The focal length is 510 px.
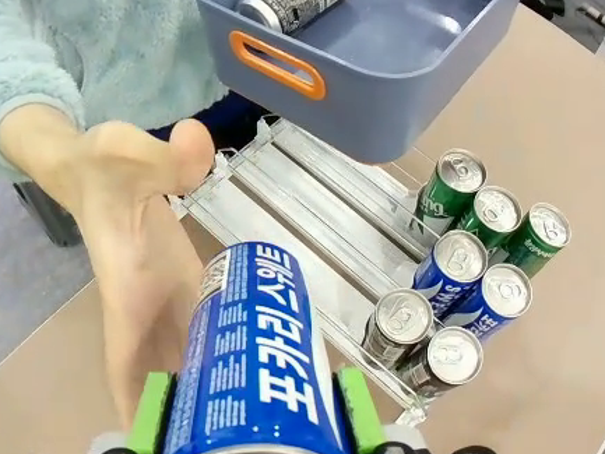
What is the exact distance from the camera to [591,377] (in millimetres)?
538

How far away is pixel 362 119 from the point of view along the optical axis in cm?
34.4

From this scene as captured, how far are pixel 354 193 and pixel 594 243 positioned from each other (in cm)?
35.0

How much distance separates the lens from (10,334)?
1.380m

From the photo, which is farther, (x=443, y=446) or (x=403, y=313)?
(x=443, y=446)

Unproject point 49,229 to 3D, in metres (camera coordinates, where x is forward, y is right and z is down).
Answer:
(1.444, -0.792, 0.006)

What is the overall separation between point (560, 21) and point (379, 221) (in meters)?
2.366

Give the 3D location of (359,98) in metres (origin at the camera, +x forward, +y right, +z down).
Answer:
(0.327, 0.039, -0.085)

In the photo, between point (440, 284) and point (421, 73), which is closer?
point (421, 73)

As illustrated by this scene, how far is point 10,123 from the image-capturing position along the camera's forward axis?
0.921 ft

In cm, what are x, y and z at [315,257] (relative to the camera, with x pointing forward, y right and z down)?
(58.4, 1.5, 3.6)

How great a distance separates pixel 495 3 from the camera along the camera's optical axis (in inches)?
13.54

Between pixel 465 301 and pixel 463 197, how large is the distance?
0.102 metres

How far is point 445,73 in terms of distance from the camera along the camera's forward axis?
13.27 inches

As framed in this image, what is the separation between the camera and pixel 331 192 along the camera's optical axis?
0.628m

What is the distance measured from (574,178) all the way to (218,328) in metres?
0.686

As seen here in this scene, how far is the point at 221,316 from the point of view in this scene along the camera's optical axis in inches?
5.84

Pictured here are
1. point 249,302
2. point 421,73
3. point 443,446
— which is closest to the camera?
point 249,302

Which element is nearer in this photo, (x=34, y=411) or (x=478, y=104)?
(x=34, y=411)

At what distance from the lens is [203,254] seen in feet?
1.906

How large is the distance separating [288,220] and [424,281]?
7.72 inches

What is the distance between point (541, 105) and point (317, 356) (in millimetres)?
734

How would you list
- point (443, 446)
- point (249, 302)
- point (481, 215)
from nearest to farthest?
point (249, 302) < point (481, 215) < point (443, 446)
